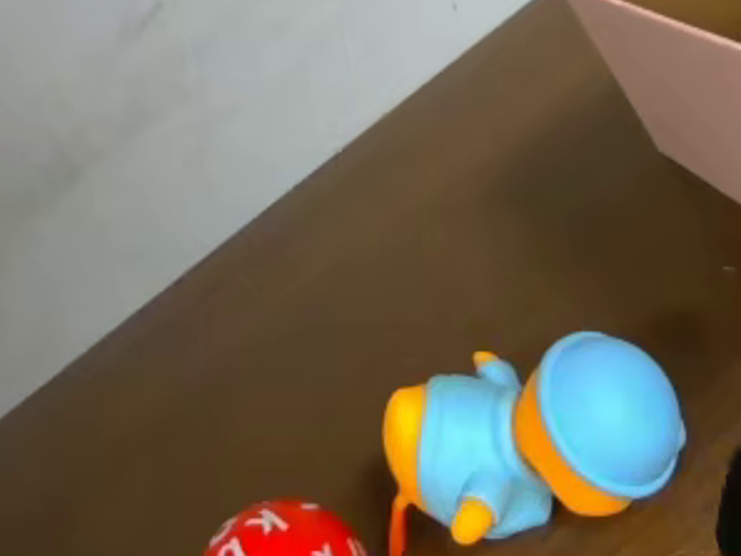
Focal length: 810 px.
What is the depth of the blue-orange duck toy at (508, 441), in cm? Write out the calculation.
Real span ≈ 10.1 cm
Edge pixels: (391, 466), (677, 405)
Apparent span = sqrt((677 - 391)^2 + (466 - 405)^2) = 292 px
Depth = focal length * real span / apparent span = 810 * 10.1 / 292 = 28.0 cm
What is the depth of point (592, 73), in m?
0.485
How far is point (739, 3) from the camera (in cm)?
36.1
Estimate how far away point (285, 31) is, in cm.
59.6
